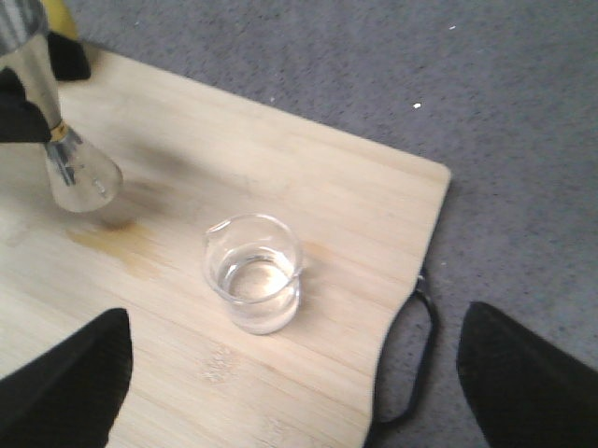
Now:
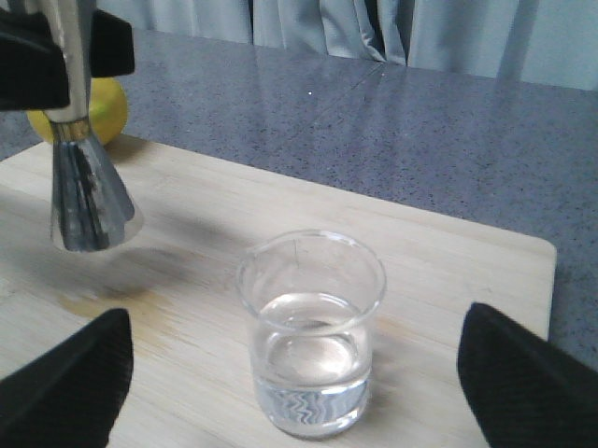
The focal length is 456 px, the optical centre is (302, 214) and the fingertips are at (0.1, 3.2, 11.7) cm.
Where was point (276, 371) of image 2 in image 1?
[235, 297]
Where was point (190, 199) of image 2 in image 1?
[153, 126]
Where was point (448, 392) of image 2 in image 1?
[350, 298]
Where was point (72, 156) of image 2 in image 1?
[58, 150]
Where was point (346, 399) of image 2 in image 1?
[283, 308]
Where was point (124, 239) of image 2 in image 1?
[110, 197]
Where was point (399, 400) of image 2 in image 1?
[318, 305]
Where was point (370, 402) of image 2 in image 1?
[299, 307]
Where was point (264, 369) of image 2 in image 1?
[227, 296]
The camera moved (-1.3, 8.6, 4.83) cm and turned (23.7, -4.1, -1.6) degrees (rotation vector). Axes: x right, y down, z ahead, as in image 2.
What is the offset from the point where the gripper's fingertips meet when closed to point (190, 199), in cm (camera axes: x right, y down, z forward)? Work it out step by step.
Match in image 1: (153, 126)
Lens distortion: small
With the camera's turn undone = (153, 126) rotated by (-23.7, 4.1, 1.6) degrees = (188, 314)
Disparity in y = 314 - 199 = 115 px
Pixels from centre = 314 - 214 = 100 px
Depth = (focal length * move down - pixels from centre * move ahead) / disparity = (456 * 8.6 - 100 * 4.83) / 115 = (3921.6 - 483) / 115 = 3438.6 / 115 = 29.9 cm
Right of the camera = (x - centre x) * depth / focal length = (190 - 302) * 29.9 / 456 = -7.3 cm
Down from the camera = (y - centre y) * depth / focal length = (199 - 214) * 29.9 / 456 = -1.0 cm
From the fingertips = (right, down, depth) - fingertips = (-7.3, -1.0, 29.9) - (0.1, 3.2, 11.7) = (-7.4, -4.2, 18.2) cm
Between the fingers? no
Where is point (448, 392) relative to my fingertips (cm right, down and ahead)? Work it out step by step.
Match in image 1: (350, 298)
Lens distortion: small
With the camera's turn undone = (350, 298) rotated by (-23.7, 4.1, 1.6) degrees = (390, 528)
Disparity in y = 528 - 392 = 136 px
Pixels from centre = 528 - 214 = 314 px
Depth = (focal length * move down - pixels from centre * move ahead) / disparity = (456 * 8.6 - 314 * 4.83) / 136 = (3921.6 - 1516.62) / 136 = 2404.98 / 136 = 17.7 cm
Right of the camera = (x - centre x) * depth / focal length = (448 - 302) * 17.7 / 456 = 5.7 cm
Down from the camera = (y - centre y) * depth / focal length = (392 - 214) * 17.7 / 456 = 6.9 cm
From the fingertips = (right, down, depth) - fingertips = (5.7, 6.9, 17.7) - (0.1, 3.2, 11.7) = (5.6, 3.7, 6.0) cm
Between the fingers? no
